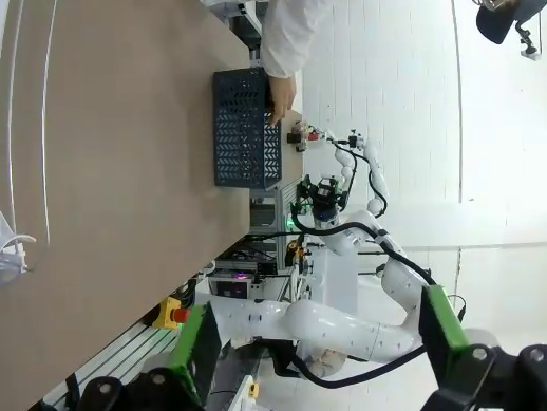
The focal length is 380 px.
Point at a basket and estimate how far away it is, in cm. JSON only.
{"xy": [246, 145], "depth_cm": 87.3}
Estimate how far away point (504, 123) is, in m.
4.013
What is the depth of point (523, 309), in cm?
406.4
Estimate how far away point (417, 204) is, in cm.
418.8
